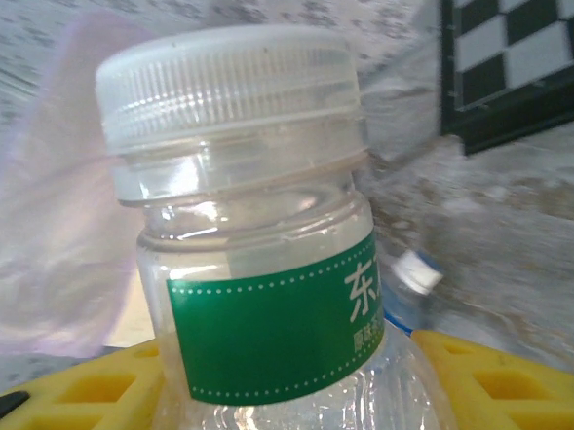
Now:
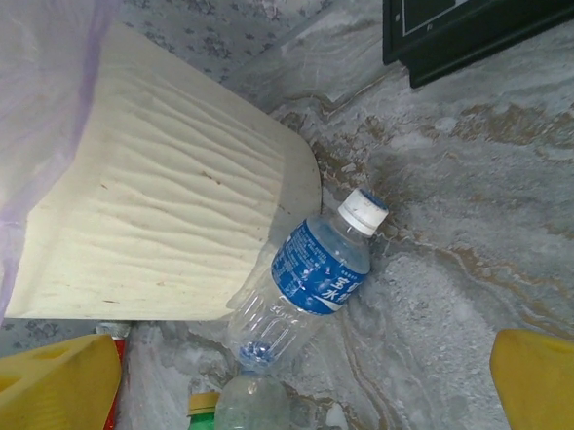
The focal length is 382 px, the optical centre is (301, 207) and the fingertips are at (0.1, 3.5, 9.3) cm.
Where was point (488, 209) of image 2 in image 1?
[538, 278]
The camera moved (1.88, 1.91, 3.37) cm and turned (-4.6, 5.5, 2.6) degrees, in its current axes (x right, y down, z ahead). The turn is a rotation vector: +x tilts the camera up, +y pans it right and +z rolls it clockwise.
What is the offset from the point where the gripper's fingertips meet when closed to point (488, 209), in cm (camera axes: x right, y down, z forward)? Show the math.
Same point in image 1: (538, 278)
Lens distortion: small
Without the rotation = (538, 278) rotated by (4.6, -5.5, -2.6) degrees = (490, 235)
Shift in y = 235 - 209 = 26 px
Pixels from centre = 235 - 207 = 28 px
Depth = (focal length · move down - pixels from centre · move ahead) / shift = (382 · 1.91 - 28 · 3.37) / 26 = (729.62 - 94.36) / 26 = 635.26 / 26 = 24.4 cm
Right of the camera = (x - centre x) · depth / focal length = (488 - 301) · 24.4 / 382 = 11.9 cm
Down from the camera = (y - centre y) · depth / focal length = (209 - 207) · 24.4 / 382 = 0.1 cm
From the fingertips = (right, down, depth) - fingertips = (11.9, 0.1, 24.4) - (0.1, 3.5, 9.3) = (11.8, -3.4, 15.1) cm
If I closed now, would that point be between the fingertips? no
